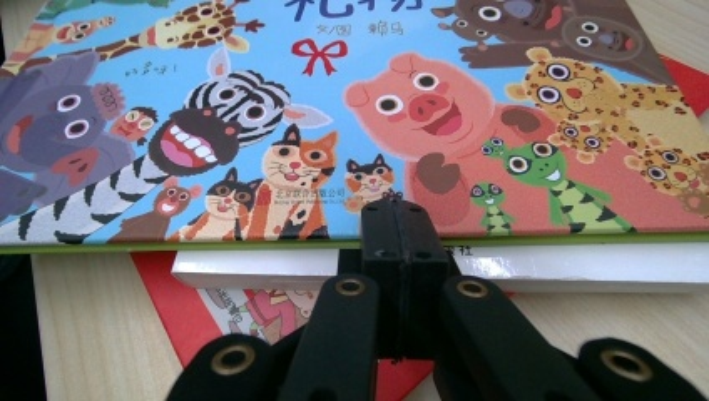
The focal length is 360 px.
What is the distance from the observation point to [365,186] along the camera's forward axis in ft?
0.335

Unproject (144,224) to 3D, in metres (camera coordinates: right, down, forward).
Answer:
(-0.058, 0.007, 0.100)

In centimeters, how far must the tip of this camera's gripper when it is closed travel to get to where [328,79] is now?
5.7

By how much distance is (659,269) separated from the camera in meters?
0.107

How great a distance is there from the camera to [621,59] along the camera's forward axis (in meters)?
0.129

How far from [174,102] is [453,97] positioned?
3.87 inches

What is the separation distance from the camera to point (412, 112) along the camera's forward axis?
0.389 feet

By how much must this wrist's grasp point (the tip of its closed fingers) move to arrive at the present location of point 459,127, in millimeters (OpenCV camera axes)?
(24, -29, 1)

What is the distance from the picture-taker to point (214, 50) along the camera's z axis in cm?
14.9

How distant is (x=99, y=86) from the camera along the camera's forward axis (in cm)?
14.1

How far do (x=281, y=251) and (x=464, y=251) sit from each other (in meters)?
0.049

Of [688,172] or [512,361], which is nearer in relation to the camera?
[512,361]

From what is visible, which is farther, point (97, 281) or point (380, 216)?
point (97, 281)

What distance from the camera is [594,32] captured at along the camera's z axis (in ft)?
0.463

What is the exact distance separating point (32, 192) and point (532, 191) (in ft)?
0.480

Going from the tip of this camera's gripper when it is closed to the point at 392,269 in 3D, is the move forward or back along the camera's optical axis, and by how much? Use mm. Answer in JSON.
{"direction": "back", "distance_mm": 45}

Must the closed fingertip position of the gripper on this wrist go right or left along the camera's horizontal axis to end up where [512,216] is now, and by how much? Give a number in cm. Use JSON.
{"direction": "right", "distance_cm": 3.3}

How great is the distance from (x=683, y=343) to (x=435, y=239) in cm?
10.6

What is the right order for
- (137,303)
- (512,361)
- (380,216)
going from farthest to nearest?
(137,303)
(380,216)
(512,361)

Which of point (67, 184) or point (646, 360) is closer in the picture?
point (646, 360)

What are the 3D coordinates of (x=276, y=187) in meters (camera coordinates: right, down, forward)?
(-0.022, -0.003, 0.103)

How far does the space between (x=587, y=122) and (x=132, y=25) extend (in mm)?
190

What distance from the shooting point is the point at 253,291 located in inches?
4.91

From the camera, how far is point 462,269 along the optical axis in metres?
0.095

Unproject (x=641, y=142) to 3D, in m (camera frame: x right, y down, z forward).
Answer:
(0.083, -0.017, 0.104)

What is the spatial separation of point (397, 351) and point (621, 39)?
145 millimetres

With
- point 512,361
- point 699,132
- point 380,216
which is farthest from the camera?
point 699,132
